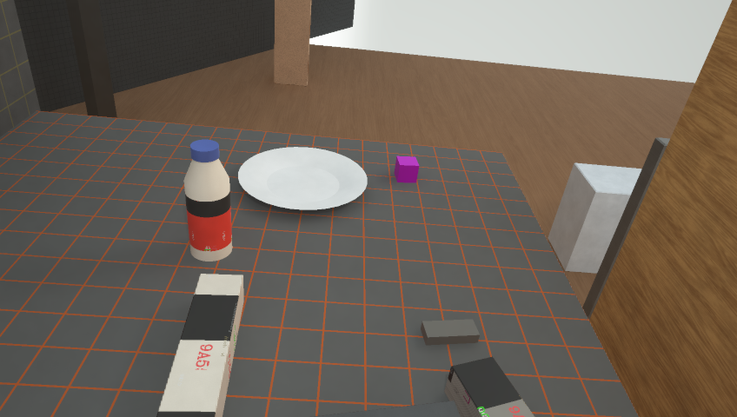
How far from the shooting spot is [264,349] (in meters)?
0.519

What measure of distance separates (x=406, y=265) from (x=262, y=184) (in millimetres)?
257

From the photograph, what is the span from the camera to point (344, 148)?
91.9 centimetres

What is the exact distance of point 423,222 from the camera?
2.442ft

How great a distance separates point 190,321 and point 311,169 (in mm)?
390

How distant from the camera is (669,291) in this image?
3.105 ft

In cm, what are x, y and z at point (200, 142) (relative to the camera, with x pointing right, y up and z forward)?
(-18.4, 7.3, 57.6)

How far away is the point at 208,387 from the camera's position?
430 mm

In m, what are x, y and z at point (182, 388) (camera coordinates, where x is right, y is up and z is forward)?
(-0.152, -0.147, 0.427)

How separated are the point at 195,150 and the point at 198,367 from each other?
23.0 centimetres

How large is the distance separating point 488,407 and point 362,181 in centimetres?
42.3

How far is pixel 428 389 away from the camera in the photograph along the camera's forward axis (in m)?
0.499

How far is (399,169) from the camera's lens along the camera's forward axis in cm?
82.4

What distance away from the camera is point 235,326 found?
0.514m

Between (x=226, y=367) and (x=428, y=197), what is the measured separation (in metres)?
0.436

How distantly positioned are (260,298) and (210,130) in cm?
44.7

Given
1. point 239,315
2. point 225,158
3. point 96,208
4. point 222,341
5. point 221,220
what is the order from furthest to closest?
point 225,158
point 96,208
point 221,220
point 239,315
point 222,341

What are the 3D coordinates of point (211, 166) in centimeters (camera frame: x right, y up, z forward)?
(-17.1, 4.6, 57.1)

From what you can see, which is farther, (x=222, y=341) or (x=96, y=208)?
(x=96, y=208)

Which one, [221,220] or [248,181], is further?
[248,181]

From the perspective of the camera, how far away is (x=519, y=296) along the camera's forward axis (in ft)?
2.063

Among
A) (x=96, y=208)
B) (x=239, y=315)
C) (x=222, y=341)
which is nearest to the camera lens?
(x=222, y=341)
